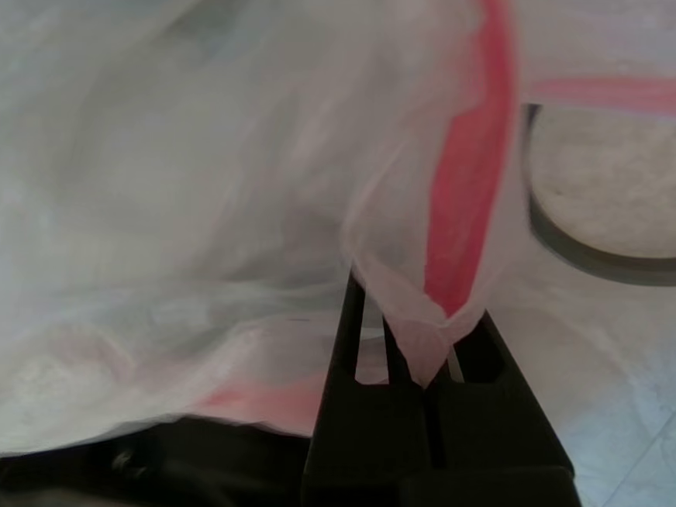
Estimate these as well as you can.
Q: The surface at (590, 287) is how far from the camera?
A: Somewhere near 0.443 meters.
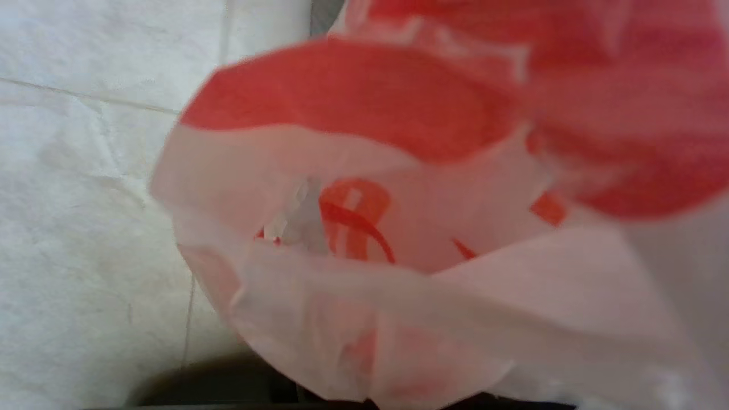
Q: The surface at (118, 348) is how far from the camera?
A: Somewhere near 0.471 meters.
